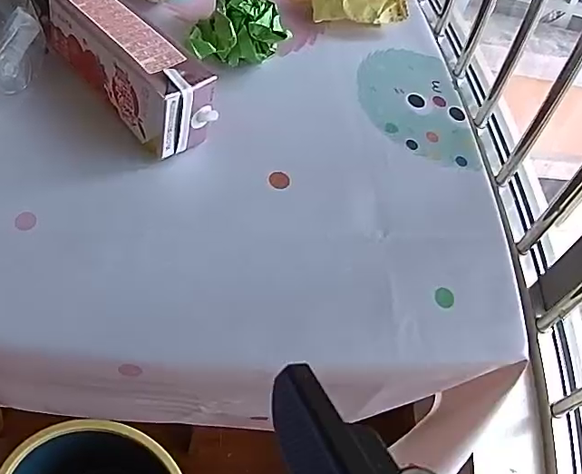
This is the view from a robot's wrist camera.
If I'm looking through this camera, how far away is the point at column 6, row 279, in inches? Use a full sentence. Measured from the camera, the point at column 6, row 279 is 10.9 inches away.
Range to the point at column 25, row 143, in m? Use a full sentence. From where the picture was taken, the point at column 25, row 143 is about 0.326 meters away.
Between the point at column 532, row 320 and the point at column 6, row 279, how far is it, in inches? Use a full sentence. The distance of the point at column 6, row 279 from the point at column 532, row 320 is about 27.4 inches.
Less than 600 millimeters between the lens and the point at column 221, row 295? yes
